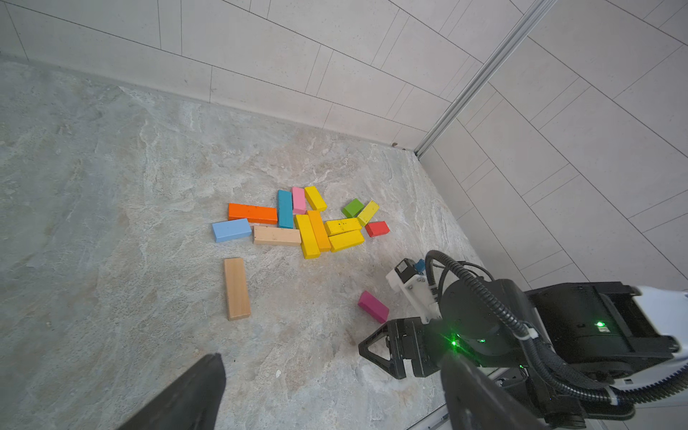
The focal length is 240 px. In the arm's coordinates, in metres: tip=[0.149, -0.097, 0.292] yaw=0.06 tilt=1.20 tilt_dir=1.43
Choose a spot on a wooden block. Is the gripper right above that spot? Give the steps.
Wooden block: at (235, 273)
Where the gripper would land: (231, 412)
Error right in the image ≈ -0.037 m
Error up in the image ≈ 0.159 m
Image right, in the arm's axes = (cos(yaw), sin(yaw)) = (cos(0.06), sin(0.06)) = (0.998, 0.060)
Image up, in the arm's axes = (-sin(yaw), cos(yaw)) = (-0.060, 0.998)
Move = error right · image right + error up · image up = -0.037 · (0.998, 0.060) + 0.159 · (-0.060, 0.998) = (-0.046, 0.156) m
Target = tip + move = (0.149, -0.097) + (-0.046, 0.156) = (0.103, 0.059) m
Length of the move = √((-0.046)² + 0.156²) = 0.163 m
Lined up (within 0.02 m)? 0.163 ≥ 0.02, so no
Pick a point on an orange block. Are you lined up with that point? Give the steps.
Orange block: at (259, 214)
Where the gripper would land: (231, 412)
Error right in the image ≈ -0.023 m, ignoring height (the point only appears right of the landing spot because of the viewpoint)
Error up in the image ≈ 0.278 m
Image right, in the arm's axes = (cos(yaw), sin(yaw)) = (cos(0.06), sin(0.06)) = (0.998, 0.060)
Image up, in the arm's axes = (-sin(yaw), cos(yaw)) = (-0.060, 0.998)
Move = error right · image right + error up · image up = -0.023 · (0.998, 0.060) + 0.278 · (-0.060, 0.998) = (-0.040, 0.276) m
Target = tip + move = (0.149, -0.097) + (-0.040, 0.276) = (0.109, 0.179) m
Length of the move = √((-0.040)² + 0.276²) = 0.279 m
Lined up (within 0.02 m)? 0.279 ≥ 0.02, so no
